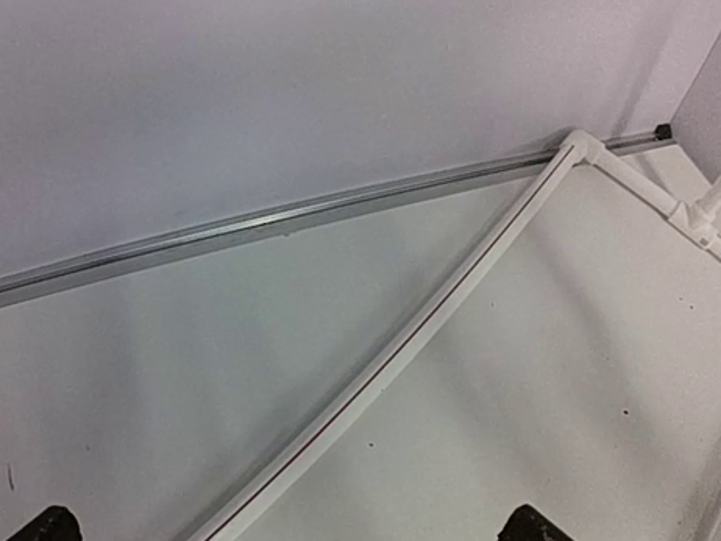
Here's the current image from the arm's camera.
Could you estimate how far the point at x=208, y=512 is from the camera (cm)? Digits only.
39.6
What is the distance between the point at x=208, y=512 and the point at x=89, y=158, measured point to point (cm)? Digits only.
33.5
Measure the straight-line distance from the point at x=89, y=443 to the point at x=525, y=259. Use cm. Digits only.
48.1
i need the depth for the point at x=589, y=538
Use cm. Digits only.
41.1
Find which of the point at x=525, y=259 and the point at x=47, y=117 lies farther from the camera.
point at x=525, y=259
